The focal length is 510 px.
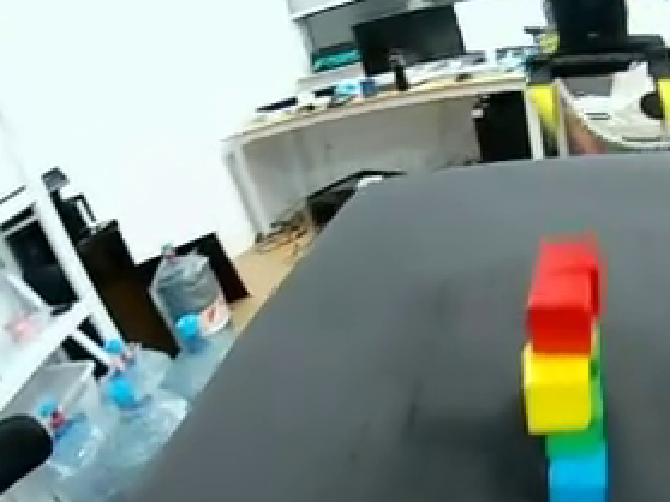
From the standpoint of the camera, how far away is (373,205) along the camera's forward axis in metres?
0.80

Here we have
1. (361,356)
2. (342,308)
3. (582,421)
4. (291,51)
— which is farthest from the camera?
(291,51)

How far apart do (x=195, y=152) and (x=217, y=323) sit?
113.3 centimetres

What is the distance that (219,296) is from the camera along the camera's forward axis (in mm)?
2207

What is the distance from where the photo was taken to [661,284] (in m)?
0.39

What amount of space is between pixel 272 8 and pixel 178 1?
0.80 m

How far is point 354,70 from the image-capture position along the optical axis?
3.31 m

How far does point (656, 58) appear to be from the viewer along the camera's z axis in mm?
349

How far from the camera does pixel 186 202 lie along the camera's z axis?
108.60 inches

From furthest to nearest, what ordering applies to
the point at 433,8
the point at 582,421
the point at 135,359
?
the point at 433,8, the point at 135,359, the point at 582,421

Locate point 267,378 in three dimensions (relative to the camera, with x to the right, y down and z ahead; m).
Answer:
(-0.063, 0.113, 0.448)

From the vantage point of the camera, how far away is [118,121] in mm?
2385

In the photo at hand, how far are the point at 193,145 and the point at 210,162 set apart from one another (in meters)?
0.16

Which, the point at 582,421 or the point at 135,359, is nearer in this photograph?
the point at 582,421

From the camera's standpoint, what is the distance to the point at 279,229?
130.88 inches

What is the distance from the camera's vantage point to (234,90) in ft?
9.98

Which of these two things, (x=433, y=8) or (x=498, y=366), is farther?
(x=433, y=8)

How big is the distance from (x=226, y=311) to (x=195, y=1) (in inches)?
75.81

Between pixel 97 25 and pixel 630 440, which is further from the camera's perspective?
pixel 97 25

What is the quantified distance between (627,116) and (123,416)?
2219 mm

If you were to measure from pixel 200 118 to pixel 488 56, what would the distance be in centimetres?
166.6

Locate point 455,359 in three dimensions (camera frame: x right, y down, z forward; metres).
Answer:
(0.096, 0.085, 0.389)

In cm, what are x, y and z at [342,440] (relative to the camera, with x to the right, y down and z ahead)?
(0.3, 13.5, 34.4)
